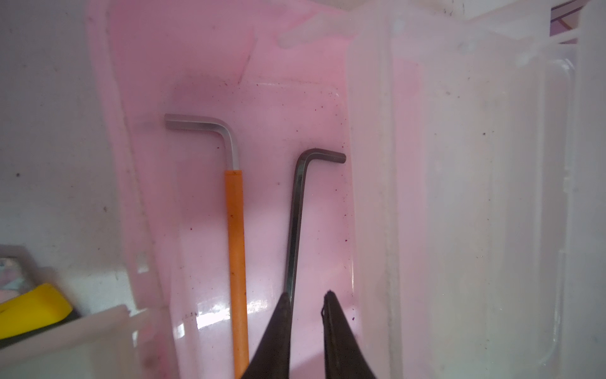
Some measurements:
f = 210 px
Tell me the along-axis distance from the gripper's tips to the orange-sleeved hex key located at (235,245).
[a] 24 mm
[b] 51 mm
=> b
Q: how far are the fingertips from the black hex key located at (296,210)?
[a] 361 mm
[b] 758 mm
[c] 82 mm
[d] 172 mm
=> c
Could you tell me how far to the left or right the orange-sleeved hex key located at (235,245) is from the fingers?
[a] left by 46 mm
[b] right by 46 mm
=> a
